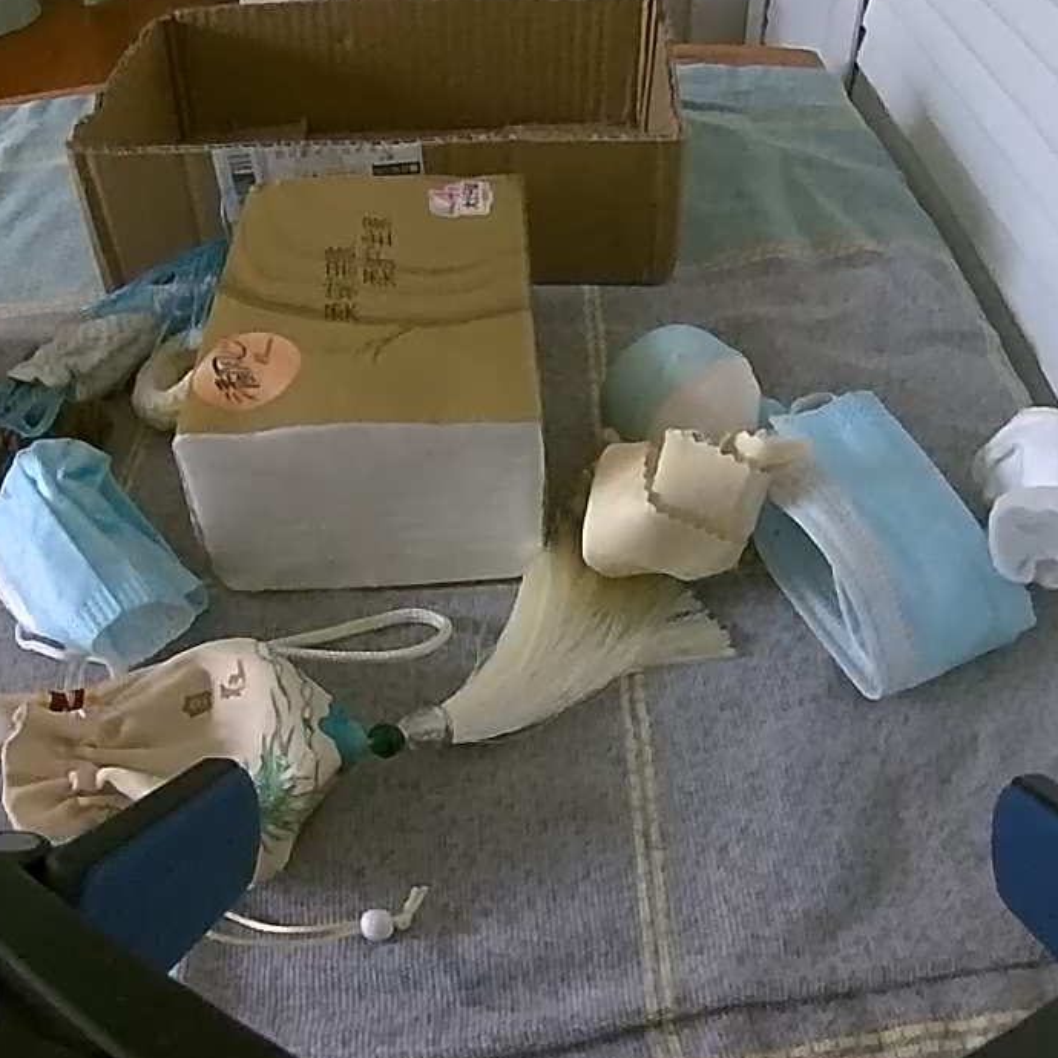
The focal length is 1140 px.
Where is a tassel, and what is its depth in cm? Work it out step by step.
Location: (577, 650)
Opposite edges: (526, 569), (574, 704)
Span in pixels = √((574 − 526)² + (704 − 569)²) = 143 px
Real span ≈ 3.8 cm
Depth = focal length × real span ÷ span in pixels = 1140 × 3.8 ÷ 143 = 30.3 cm
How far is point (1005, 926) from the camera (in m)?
0.245
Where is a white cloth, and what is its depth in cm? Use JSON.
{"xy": [1054, 480], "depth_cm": 29.2}
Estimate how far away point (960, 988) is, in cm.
23.5
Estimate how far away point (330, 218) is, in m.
0.340
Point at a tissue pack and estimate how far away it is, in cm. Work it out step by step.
Location: (370, 381)
Opposite edges: (177, 387), (539, 376)
Span in pixels = √((539 − 177)² + (387 − 376)²) = 362 px
Real span ≈ 9.6 cm
Depth = focal length × real span ÷ span in pixels = 1140 × 9.6 ÷ 362 = 30.2 cm
